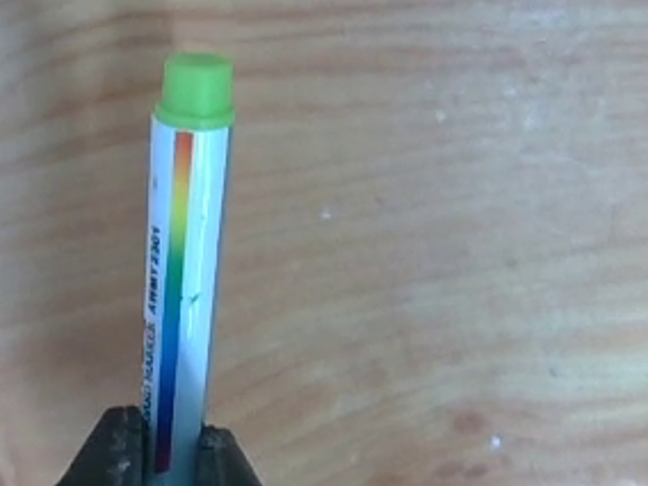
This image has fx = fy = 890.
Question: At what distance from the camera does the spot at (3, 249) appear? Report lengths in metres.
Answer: That's 0.142 metres.

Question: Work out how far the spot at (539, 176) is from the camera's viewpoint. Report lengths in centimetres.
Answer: The spot at (539, 176) sits about 15.0 centimetres away.

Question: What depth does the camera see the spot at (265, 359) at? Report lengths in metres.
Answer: It's 0.157 metres away.

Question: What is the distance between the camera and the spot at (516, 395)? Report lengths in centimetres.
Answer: It's roughly 16.6 centimetres from the lens.

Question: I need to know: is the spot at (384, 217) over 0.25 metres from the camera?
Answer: no

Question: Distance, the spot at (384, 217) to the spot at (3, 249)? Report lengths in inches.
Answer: Roughly 2.5 inches in a straight line.

